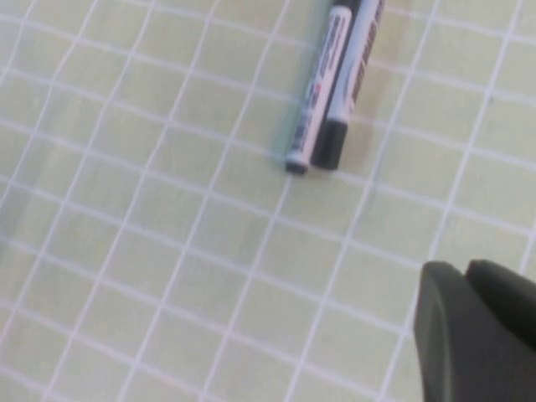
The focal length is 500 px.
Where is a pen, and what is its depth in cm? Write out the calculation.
Pixel: (332, 134)
Opposite edges: (337, 80), (360, 86)
Size in the image = sqrt((360 - 337)^2 + (86 - 80)^2) = 24 px
Physical size ≈ 1.6 cm
Depth = focal length * physical size / size in the image = 500 * 1.6 / 24 = 33.3 cm
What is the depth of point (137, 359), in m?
0.318
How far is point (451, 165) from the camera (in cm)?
30.7
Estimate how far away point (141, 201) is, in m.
0.342
